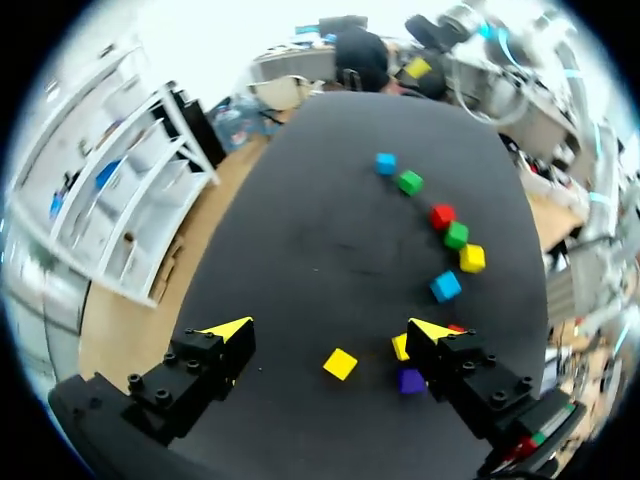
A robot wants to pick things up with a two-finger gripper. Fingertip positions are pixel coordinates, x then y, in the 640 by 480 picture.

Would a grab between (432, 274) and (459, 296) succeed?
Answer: Yes

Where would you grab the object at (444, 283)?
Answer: [[432, 311], [452, 269]]

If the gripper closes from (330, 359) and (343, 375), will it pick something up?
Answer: No

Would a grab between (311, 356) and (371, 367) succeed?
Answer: Yes

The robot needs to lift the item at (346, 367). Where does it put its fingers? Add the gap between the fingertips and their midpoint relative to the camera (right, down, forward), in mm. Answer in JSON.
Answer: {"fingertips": [[325, 352], [357, 373]], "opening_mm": 51, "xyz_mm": [15, 155, 245]}

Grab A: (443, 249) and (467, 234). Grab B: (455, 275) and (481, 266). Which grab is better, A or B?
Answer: A

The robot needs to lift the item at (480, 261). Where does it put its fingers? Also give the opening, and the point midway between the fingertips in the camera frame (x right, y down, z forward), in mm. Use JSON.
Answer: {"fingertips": [[441, 246], [467, 237]], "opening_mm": 58, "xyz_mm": [207, -5, 304]}

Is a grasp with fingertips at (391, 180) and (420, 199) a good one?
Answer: Yes

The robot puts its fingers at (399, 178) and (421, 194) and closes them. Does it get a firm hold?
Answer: Yes

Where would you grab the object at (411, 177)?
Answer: [[395, 178], [419, 197]]

